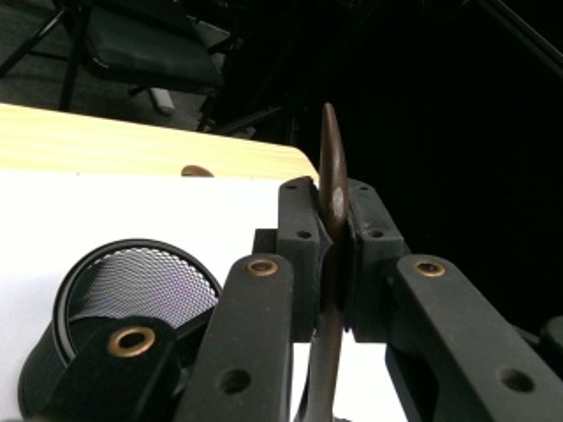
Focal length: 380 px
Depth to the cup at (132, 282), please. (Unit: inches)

9.1 in.

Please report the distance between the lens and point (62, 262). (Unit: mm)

288 mm.

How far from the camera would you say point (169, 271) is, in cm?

23.3 cm.

